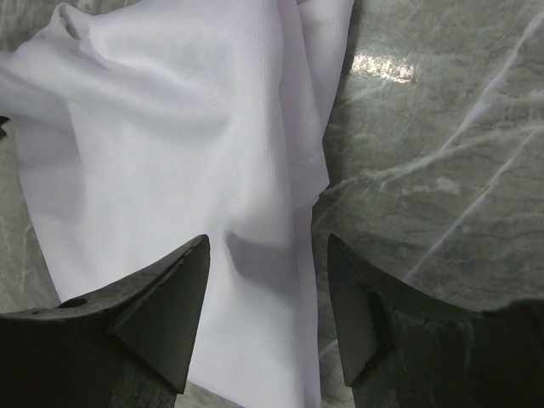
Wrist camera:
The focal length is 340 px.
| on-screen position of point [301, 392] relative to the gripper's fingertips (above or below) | below |
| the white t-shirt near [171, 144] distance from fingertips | 68mm |
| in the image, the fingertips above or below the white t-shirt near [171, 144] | below |
